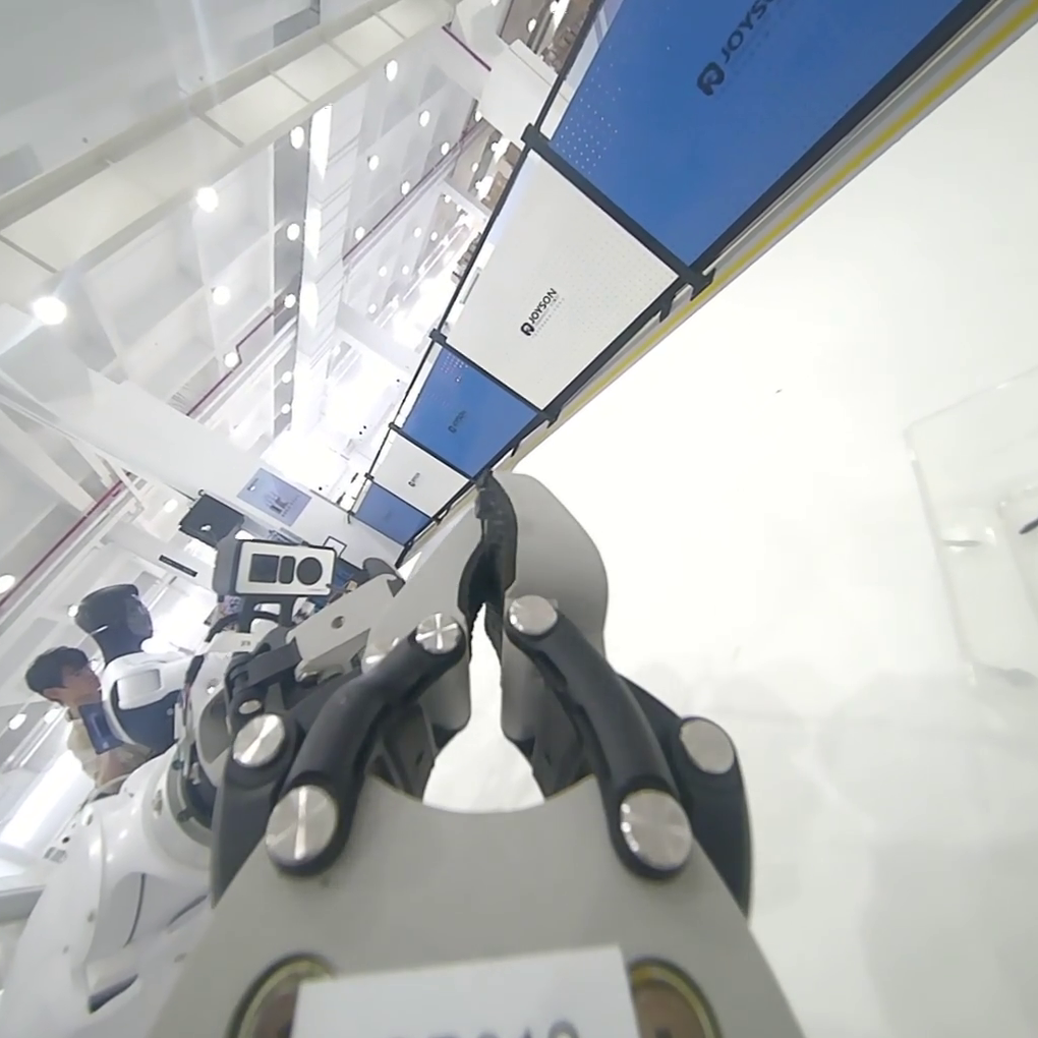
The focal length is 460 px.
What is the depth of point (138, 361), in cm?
378.5
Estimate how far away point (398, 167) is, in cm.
510.9
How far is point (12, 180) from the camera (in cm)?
262.4
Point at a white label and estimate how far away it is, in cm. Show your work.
Location: (557, 1013)
Edge pixels: (295, 1011), (633, 1011)
Size in pixels = 633 − 295 = 338 px
True size ≈ 3.3 cm
Depth = focal length × true size / size in pixels = 460 × 3.3 / 338 = 4.5 cm
